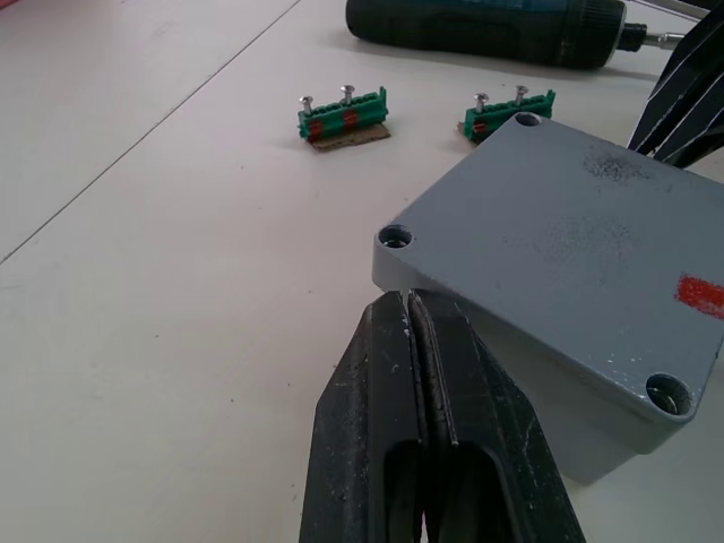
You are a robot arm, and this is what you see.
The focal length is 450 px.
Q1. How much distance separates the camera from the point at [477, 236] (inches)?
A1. 4.1 in

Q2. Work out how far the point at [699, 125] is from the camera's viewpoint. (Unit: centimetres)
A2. 13.1 cm

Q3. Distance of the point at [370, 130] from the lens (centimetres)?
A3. 23.4 cm

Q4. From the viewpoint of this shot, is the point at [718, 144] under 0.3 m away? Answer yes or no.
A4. yes

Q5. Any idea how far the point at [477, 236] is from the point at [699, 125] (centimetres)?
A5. 8.5 cm

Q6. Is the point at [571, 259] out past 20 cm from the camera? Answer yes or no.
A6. no

